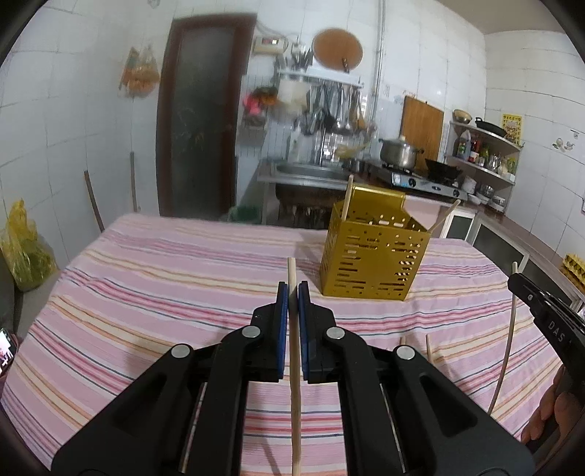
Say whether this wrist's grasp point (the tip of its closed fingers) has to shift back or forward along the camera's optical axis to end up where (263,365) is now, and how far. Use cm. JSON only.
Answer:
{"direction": "back", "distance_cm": 6.8}

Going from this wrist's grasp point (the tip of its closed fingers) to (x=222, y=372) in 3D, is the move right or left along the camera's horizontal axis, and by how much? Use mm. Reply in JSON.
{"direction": "left", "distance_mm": 20}

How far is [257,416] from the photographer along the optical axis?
164mm

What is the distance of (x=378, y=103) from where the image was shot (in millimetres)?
1381

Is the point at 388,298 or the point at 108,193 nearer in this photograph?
the point at 388,298

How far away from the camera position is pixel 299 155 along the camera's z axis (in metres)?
1.473

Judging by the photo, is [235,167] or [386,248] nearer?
[386,248]

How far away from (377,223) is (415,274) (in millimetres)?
110

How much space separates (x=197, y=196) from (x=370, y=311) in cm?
161.4

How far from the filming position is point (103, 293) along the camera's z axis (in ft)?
0.808

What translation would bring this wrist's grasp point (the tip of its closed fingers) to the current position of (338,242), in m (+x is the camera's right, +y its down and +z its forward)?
(0.063, -0.022, 0.179)

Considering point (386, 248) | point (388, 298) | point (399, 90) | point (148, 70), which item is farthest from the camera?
point (399, 90)

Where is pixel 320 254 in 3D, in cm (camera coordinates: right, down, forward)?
(5.5, 4.2, 45.2)

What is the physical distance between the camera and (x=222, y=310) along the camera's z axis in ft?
0.940

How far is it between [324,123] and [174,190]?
4.010 ft

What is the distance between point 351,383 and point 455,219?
1.618 m

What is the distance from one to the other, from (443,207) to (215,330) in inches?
59.01

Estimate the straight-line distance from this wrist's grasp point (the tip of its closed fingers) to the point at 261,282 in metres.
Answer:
0.233

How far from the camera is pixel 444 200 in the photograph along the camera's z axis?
3.926 feet

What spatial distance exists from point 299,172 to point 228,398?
1240 millimetres

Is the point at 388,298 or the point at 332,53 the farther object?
the point at 332,53

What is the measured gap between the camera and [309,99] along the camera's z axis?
4.303ft

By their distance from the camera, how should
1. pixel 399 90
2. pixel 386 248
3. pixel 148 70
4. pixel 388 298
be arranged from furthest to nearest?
1. pixel 399 90
2. pixel 148 70
3. pixel 388 298
4. pixel 386 248

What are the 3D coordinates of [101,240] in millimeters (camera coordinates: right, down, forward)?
(-408, 15, 353)

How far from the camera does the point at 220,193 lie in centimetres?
163.0

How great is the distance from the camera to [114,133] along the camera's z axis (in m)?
1.077

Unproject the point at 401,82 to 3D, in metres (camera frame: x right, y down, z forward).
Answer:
(0.845, -1.170, 1.320)
